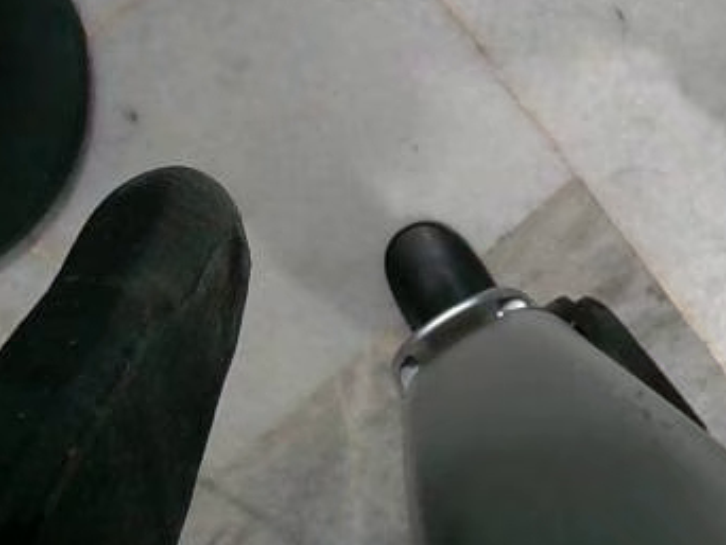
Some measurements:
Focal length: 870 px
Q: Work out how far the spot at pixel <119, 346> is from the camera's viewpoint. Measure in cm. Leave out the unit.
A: 7.0
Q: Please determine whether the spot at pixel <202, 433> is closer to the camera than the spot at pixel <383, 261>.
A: yes
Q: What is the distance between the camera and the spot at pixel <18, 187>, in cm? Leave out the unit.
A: 62.3
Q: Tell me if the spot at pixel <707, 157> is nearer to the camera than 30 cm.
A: no
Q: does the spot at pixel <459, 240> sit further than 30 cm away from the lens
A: yes
